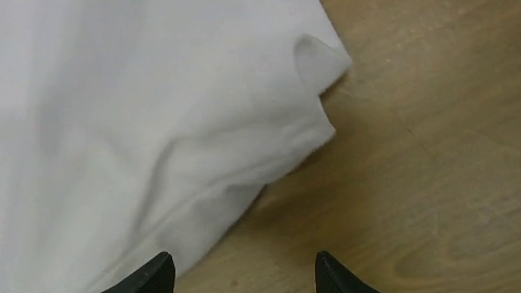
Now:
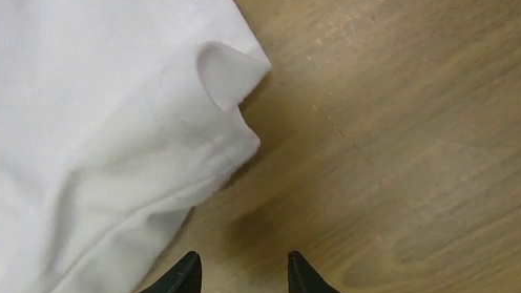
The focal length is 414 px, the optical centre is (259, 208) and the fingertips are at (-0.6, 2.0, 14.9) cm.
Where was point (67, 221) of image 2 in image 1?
[159, 184]
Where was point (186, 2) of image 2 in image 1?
[281, 3]
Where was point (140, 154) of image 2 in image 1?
[231, 129]
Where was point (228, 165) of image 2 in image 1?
[306, 147]
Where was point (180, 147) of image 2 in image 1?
[267, 125]
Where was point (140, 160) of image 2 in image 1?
[230, 134]
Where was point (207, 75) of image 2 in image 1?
[299, 63]
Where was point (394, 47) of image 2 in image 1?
[469, 57]
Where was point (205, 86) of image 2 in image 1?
[298, 72]
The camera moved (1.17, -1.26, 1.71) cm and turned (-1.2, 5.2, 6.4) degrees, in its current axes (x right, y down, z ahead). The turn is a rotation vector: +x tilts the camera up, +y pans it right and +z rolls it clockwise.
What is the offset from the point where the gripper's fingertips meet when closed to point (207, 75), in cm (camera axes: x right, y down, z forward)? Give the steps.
Match in image 1: (299, 63)
Lens distortion: small
Corrected for the turn = (299, 63) rotated by (1.2, -5.2, -6.4) degrees = (245, 52)
Parallax in x = 245 - 207 = 38 px
Pixels from centre = 245 - 259 = -14 px
Depth = (focal length * move right - pixels from centre * move ahead) / parallax = (414 * 1.17 - (-14) * 1.71) / 38 = (484.38 - (-23.94)) / 38 = 508.32 / 38 = 13.4 cm
Right of the camera = (x - centre x) * depth / focal length = (207 - 259) * 13.4 / 414 = -1.7 cm
Down from the camera = (y - centre y) * depth / focal length = (75 - 208) * 13.4 / 414 = -4.3 cm
From the fingertips = (right, down, depth) - fingertips = (-1.7, -4.3, 13.4) - (-0.6, 2.0, 14.9) = (-1.1, -6.3, -1.5) cm
Between the fingers? no
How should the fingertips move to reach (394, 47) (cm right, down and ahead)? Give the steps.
Match in image 1: (469, 57)
Lens distortion: small, but the shift is too small to rely on once the turn is undone
Depth: about 14.9 cm
Right of the camera = (x - centre x) * depth / focal length = (394 - 259) * 14.9 / 414 = 4.9 cm
Down from the camera = (y - centre y) * depth / focal length = (47 - 208) * 14.9 / 414 = -5.8 cm
From the fingertips = (right, down, depth) - fingertips = (4.9, -5.8, 14.9) - (-0.6, 2.0, 14.9) = (5.5, -7.8, 0.0) cm
Between the fingers? no
